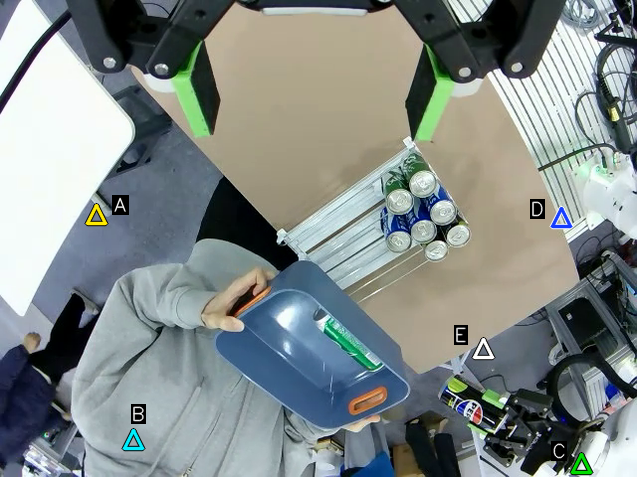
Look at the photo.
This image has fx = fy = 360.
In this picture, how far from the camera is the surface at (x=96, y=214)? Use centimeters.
192.9 cm

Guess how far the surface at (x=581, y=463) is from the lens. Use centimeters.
28.9 cm

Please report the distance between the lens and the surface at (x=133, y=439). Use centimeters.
45.8 cm

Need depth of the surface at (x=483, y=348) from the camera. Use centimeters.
217.2 cm

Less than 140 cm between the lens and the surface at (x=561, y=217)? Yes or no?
Yes

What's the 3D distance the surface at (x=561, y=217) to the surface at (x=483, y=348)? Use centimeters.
155.0 cm

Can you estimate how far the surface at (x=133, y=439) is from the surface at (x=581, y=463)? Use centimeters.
65.5 cm

